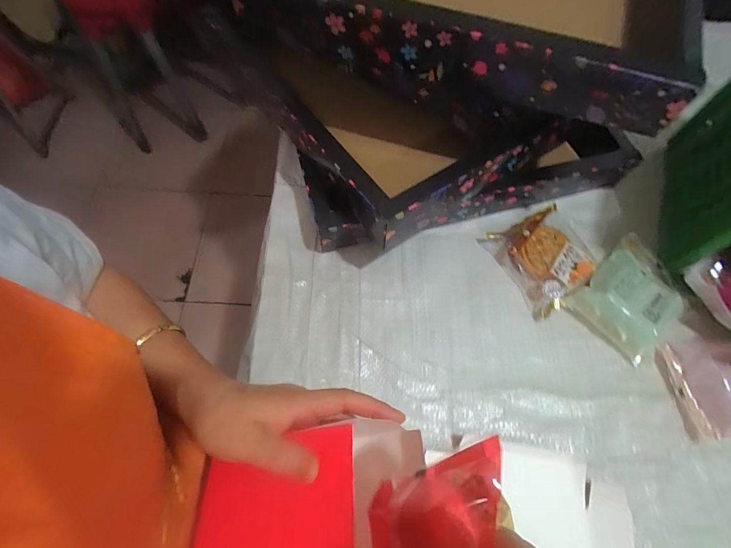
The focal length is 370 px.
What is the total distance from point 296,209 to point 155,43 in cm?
107.8

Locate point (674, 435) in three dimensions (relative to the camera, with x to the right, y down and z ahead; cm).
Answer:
(32.5, 17.0, 38.9)

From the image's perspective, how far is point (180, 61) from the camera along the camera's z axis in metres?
1.207

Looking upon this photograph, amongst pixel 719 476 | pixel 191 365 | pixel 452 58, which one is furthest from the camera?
pixel 719 476

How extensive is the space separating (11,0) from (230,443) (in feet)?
5.355

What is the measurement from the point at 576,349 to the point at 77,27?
1.626 m

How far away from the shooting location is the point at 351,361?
0.418m

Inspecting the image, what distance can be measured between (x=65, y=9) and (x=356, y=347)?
147.7 cm

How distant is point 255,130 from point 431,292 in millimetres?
1184

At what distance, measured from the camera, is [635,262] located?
0.436 m

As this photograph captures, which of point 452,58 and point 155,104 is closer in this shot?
point 452,58

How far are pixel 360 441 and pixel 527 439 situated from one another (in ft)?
0.648

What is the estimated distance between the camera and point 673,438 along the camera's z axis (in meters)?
0.388

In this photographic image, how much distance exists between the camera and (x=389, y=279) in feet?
1.531

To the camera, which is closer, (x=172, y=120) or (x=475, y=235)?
(x=475, y=235)

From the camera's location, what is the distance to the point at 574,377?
1.359ft

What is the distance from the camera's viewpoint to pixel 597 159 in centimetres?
46.0

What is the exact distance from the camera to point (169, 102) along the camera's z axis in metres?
1.309

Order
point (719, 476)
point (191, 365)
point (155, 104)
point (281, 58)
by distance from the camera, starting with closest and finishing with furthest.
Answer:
1. point (191, 365)
2. point (719, 476)
3. point (281, 58)
4. point (155, 104)

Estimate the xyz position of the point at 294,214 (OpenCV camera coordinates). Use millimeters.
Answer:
(-95, -81, 500)

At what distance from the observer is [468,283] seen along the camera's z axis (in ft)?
1.545

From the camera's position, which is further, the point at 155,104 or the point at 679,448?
the point at 155,104

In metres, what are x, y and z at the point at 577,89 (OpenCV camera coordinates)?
(0.182, -0.159, 0.319)
